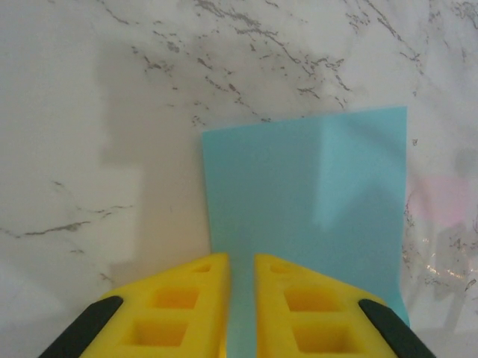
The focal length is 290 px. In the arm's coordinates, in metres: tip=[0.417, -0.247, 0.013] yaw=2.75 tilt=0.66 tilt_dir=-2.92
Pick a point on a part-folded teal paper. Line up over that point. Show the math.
Part-folded teal paper: pixel (306, 192)
Spot straight below the gripper: (240, 268)
Error right in the image ~ 0.027 m
Error up in the image ~ 0.023 m
Image right, in the arm's axes = (cos(yaw), sin(yaw)) = (cos(2.75), sin(2.75)) = (-0.924, 0.382)
Image up, in the arm's axes = (-sin(yaw), cos(yaw)) = (-0.382, -0.924)
Move = error right * image right + error up * image up = 0.027 * (-0.924, 0.382) + 0.023 * (-0.382, -0.924) = (-0.034, -0.011) m
New position = tip + move = (0.417, -0.247) + (-0.034, -0.011) = (0.383, -0.258) m
Distance to move = sqrt((-0.034)**2 + (-0.011)**2) = 0.036 m
Lined up before moving (within 0.02 m)? 0.036 >= 0.02, so no
